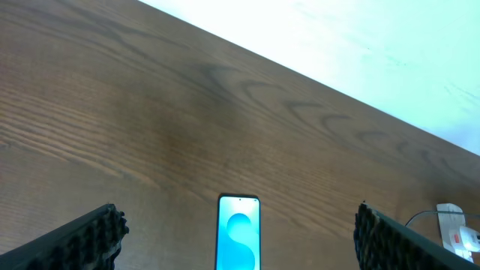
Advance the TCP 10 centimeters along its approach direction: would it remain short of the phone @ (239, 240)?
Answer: yes
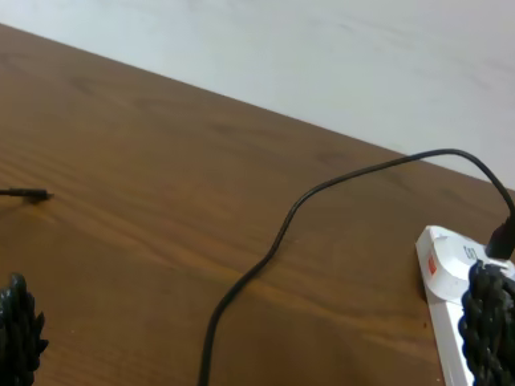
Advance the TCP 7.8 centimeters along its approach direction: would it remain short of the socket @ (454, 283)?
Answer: yes
